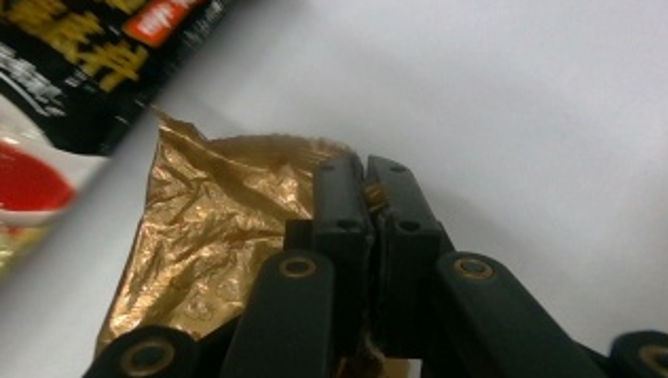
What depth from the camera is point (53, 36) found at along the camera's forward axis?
139mm

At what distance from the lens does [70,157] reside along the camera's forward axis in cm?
12.8

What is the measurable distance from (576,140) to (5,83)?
0.184m

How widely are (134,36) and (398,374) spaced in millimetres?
124

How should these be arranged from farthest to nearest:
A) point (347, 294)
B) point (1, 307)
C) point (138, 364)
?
point (1, 307), point (347, 294), point (138, 364)

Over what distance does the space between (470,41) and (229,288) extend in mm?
125

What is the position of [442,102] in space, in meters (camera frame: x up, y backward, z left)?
(0.030, -0.161, -0.038)

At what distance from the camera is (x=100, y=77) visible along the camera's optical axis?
0.135 m

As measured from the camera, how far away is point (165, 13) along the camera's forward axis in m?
0.144

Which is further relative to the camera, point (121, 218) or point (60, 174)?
point (121, 218)

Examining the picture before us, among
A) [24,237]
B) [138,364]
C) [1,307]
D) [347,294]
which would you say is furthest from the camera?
[1,307]

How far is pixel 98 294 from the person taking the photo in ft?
0.470

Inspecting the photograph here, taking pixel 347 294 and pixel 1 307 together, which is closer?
pixel 347 294

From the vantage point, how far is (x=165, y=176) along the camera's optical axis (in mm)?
105

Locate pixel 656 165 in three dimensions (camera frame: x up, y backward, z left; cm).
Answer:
(0.8, -15.6, -10.7)

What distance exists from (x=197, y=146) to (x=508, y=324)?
0.076 metres

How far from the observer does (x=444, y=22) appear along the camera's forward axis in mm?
169

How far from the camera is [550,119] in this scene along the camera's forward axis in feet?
0.525

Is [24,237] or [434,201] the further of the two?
[434,201]

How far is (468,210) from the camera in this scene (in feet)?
0.498

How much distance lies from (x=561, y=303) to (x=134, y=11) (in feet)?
0.539

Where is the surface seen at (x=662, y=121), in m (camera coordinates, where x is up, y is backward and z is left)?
(0.023, -0.160, -0.112)
